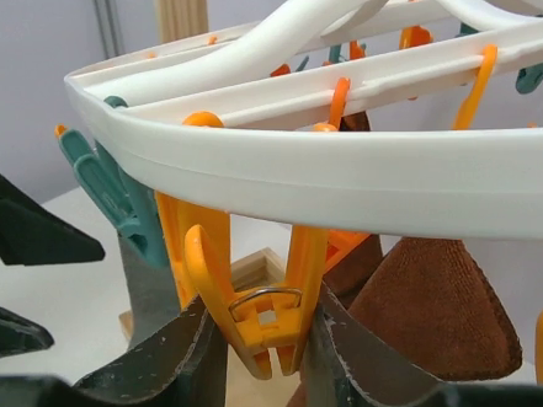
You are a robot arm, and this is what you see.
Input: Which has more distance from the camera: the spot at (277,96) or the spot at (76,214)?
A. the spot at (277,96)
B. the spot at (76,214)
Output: B
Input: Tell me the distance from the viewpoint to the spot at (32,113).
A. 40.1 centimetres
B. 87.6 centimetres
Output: B
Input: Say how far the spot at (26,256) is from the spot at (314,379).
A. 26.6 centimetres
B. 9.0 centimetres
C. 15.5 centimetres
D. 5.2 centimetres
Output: A
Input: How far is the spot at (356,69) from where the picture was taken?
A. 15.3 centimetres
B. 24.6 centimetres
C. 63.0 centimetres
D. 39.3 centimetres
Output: A
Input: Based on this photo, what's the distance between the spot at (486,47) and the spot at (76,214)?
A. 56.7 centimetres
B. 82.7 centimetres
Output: B
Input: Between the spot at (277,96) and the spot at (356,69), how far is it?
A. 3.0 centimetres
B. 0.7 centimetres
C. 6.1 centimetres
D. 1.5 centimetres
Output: A
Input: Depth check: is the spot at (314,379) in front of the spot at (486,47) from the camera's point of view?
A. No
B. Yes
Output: B
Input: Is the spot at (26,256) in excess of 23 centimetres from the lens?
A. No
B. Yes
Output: B
